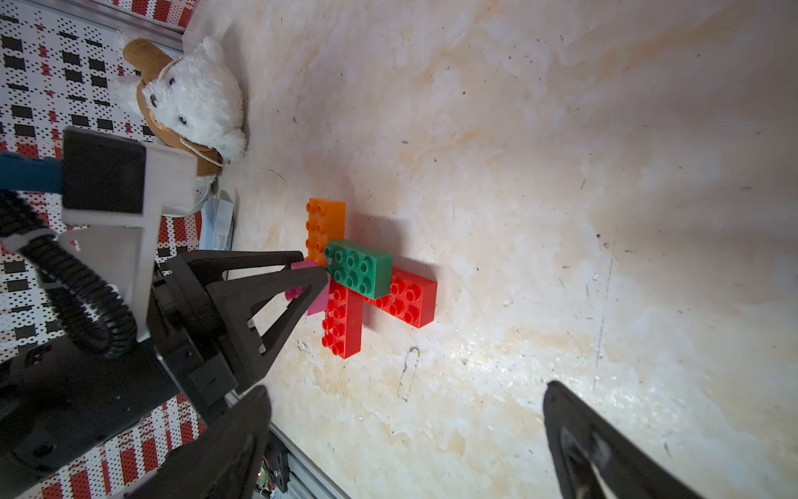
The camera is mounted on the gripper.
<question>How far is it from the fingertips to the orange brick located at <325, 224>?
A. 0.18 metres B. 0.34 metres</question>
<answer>A</answer>
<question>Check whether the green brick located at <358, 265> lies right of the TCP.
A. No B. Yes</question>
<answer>A</answer>
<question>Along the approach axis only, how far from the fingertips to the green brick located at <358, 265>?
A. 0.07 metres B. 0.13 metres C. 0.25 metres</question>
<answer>B</answer>
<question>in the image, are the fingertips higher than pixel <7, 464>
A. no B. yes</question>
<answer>B</answer>
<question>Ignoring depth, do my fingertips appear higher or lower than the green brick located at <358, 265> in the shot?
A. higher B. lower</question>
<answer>B</answer>
